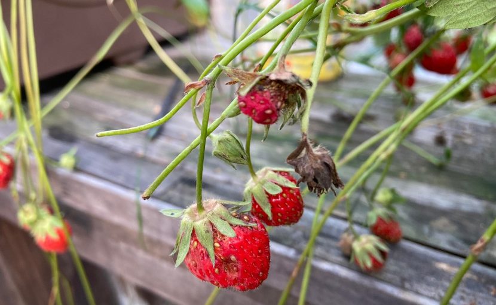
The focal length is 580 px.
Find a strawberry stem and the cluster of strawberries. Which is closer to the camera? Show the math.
Strawberry stem: pixel (202, 145), depth ≈ 13.0 cm
Cluster of strawberries: pixel (380, 234), depth ≈ 22.6 cm
Comparison: 13.0 < 22.6
Answer: strawberry stem
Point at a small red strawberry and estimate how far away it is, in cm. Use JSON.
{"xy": [222, 244], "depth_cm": 15.1}
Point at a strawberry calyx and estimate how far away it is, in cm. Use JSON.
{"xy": [204, 225], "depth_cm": 15.0}
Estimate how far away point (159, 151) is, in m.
0.328
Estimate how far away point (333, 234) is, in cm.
24.5
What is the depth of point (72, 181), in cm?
30.9
